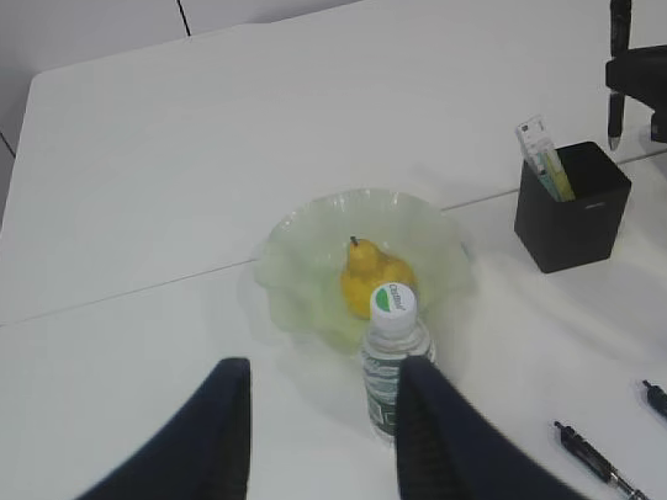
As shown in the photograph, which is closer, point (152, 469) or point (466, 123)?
point (152, 469)

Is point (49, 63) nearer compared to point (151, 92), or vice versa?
point (151, 92)

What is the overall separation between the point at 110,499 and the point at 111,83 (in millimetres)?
1072

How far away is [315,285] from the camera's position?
0.662 meters

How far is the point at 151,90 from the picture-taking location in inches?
39.35

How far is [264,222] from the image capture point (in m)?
0.749

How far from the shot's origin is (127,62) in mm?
1075

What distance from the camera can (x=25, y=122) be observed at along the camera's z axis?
981 millimetres

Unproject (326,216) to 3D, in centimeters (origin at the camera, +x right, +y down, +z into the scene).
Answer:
(-0.8, -3.8, 68.5)

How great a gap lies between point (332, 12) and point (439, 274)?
26.44 inches

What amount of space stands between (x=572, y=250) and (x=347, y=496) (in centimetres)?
32.6

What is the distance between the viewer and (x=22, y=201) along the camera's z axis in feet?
2.752

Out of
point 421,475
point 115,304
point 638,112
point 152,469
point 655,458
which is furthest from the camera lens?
point 638,112

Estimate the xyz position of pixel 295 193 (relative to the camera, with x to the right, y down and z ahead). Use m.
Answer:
(-0.049, -0.073, 0.779)

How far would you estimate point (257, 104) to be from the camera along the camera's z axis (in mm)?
934

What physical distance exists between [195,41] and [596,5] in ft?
2.242

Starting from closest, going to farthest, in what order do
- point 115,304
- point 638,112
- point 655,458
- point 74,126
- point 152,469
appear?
point 152,469
point 655,458
point 115,304
point 638,112
point 74,126

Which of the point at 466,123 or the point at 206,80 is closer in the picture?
the point at 466,123

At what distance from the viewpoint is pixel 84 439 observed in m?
0.572

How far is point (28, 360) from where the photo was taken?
646 millimetres

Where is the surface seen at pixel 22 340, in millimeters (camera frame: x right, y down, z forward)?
(-344, 100, 666)

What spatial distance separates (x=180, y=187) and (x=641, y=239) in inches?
22.08

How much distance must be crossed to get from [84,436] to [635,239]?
23.34 inches
